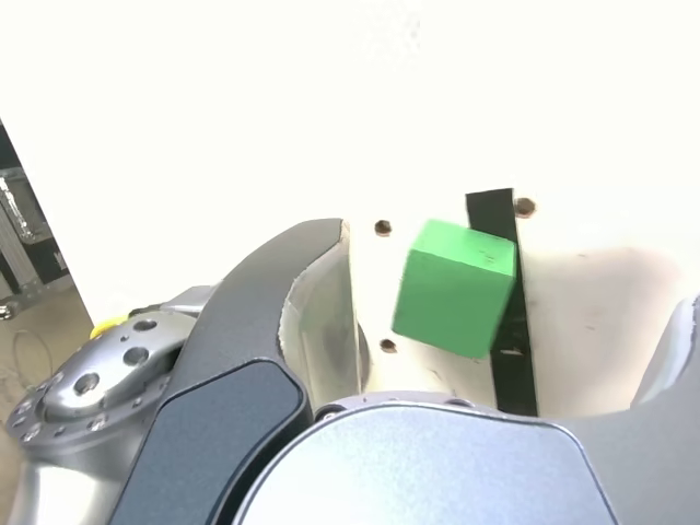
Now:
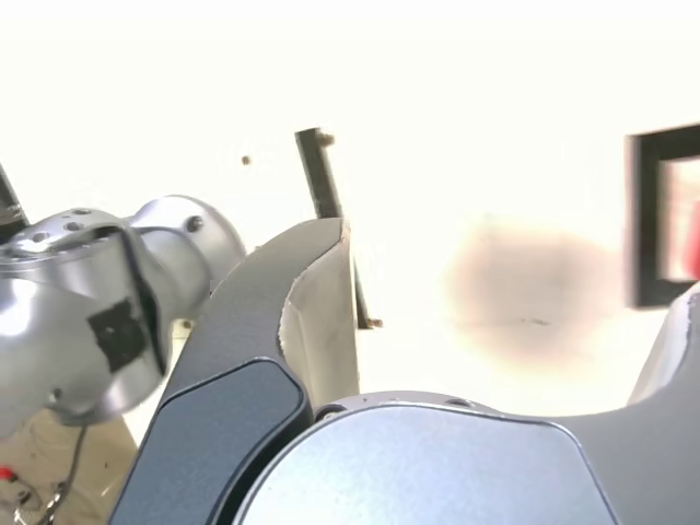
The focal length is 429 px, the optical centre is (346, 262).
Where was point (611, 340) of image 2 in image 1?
out of view
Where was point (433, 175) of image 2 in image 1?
[696, 269]
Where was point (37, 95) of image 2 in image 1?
[92, 127]
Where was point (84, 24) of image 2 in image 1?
[161, 33]
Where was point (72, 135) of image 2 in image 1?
[135, 178]
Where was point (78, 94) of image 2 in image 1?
[145, 127]
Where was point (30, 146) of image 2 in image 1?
[79, 189]
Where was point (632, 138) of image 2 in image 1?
out of view
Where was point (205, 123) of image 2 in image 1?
[325, 172]
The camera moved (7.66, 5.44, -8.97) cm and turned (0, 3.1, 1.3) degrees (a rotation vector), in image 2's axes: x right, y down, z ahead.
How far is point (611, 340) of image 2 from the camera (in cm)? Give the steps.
Match in image 1: out of view, so can't triangulate
Depth ~ 27.3 cm
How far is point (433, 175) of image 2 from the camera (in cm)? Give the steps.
Match in image 1: (696, 269)
Lens distortion: small
With the camera's turn undone = (696, 269) rotated by (0, -3.1, -1.3) degrees = (659, 261)
Shift in x = 659 - 433 = 226 px
Pixels from centre = 659 - 346 = 313 px
Depth = (focal length * move right - pixels from centre * move ahead) / shift = (429 * 7.66 - 313 * (-8.97)) / 226 = (3286.14 - (-2807.61)) / 226 = 6093.75 / 226 = 27.0 cm
